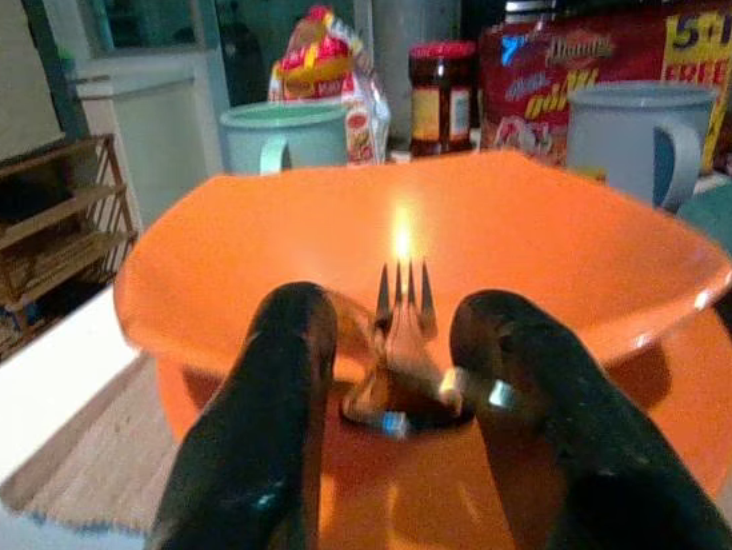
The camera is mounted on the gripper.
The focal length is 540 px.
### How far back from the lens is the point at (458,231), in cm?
About 24.2cm.

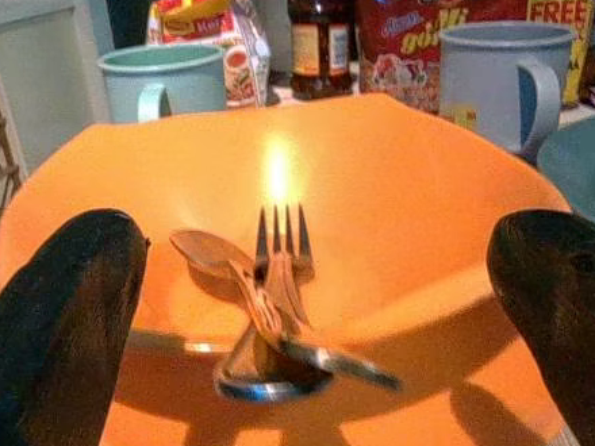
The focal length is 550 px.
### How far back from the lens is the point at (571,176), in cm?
About 25.9cm.

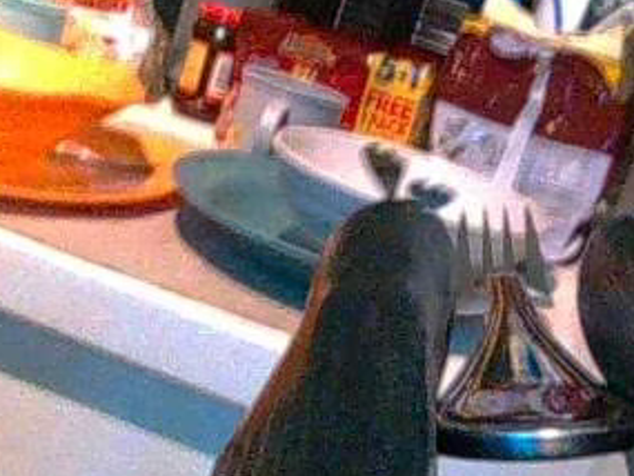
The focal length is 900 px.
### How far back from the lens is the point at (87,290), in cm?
About 40.7cm.

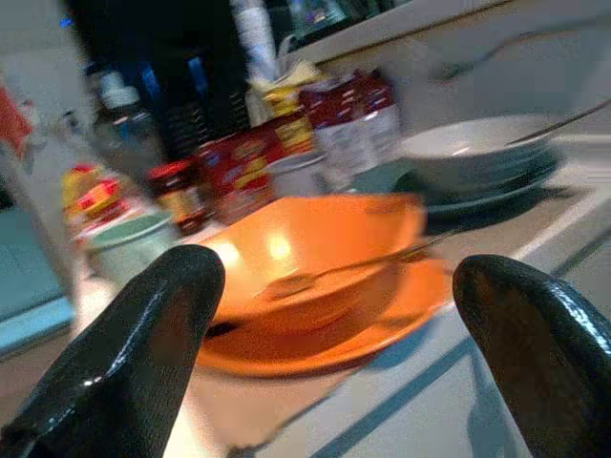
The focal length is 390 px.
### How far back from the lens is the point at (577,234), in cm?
About 34.1cm.

